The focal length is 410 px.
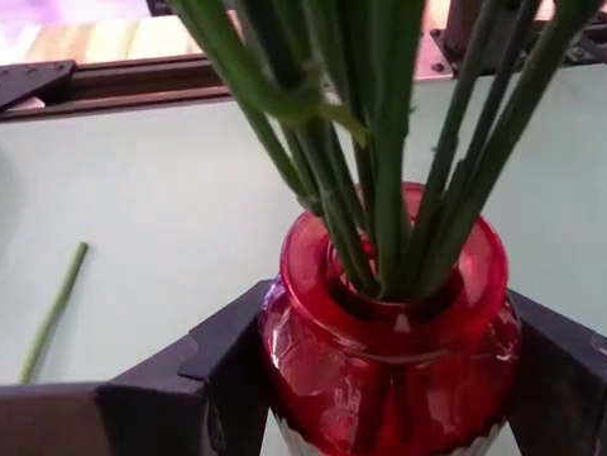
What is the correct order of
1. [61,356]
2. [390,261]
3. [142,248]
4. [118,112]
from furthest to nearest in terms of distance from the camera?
[118,112] → [142,248] → [61,356] → [390,261]

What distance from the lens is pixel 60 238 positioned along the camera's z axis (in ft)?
0.811

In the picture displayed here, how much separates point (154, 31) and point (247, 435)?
416 mm

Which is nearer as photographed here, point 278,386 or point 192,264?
point 278,386

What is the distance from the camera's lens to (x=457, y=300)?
0.070 meters

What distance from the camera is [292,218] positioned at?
0.241 meters

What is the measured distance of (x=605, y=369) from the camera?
57 mm

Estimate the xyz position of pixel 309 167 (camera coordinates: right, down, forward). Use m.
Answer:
(0.001, -0.009, 0.062)

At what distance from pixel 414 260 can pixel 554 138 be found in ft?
0.849

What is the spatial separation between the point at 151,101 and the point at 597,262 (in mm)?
309

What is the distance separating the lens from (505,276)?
0.072m

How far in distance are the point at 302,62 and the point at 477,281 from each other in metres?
0.048

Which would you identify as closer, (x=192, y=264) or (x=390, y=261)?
(x=390, y=261)

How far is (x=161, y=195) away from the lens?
26.0 centimetres

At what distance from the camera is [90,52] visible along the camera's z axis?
379 millimetres

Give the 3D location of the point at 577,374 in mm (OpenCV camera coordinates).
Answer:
(45, 24, 62)

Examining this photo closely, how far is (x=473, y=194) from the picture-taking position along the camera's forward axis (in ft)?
0.196

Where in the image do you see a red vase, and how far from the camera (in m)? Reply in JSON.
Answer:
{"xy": [391, 332], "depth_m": 0.067}
